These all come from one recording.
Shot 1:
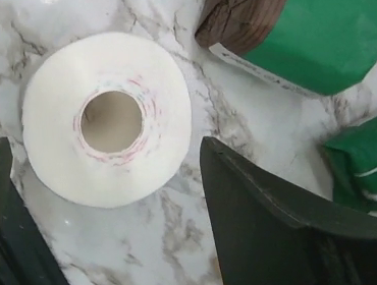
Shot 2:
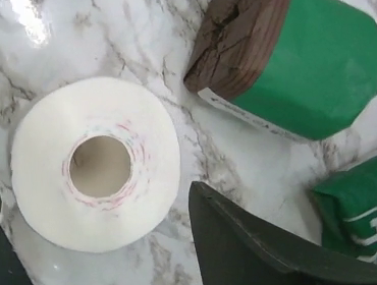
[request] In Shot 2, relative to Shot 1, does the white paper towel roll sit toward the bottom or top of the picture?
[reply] bottom
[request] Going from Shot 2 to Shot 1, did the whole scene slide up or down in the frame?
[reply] up
